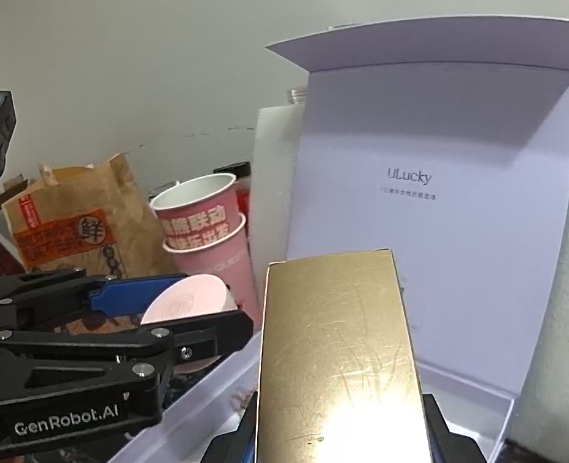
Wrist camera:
For this image, determine the depth of pixel <412, 433>.
=> 77 millimetres.
What is the true 3D distance from the compact at <189, 304> to pixel <297, 284>?
=> 71 millimetres.
how far is pixel <518, 82> from the long gold box at <342, 405> in real life
=> 229 millimetres.
Which is closer: the compact at <189, 304>, the long gold box at <342, 405>?
=> The long gold box.
